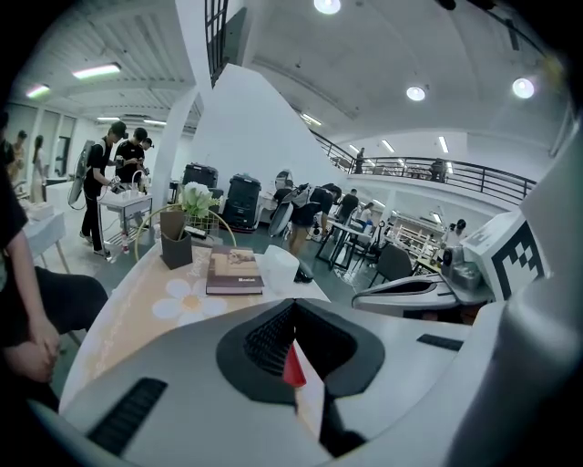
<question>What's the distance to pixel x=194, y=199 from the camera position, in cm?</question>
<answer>Approximately 39.8 centimetres.</answer>
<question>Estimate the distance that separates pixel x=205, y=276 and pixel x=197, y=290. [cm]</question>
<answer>I get 6.0 centimetres.</answer>
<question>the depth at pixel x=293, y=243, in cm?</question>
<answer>Maybe 181.8 centimetres.</answer>
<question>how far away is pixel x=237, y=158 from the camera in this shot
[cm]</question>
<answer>Maybe 251.4 centimetres.</answer>
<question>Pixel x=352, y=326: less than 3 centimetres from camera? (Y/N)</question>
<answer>N</answer>
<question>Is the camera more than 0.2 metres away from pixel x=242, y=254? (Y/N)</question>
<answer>Y</answer>
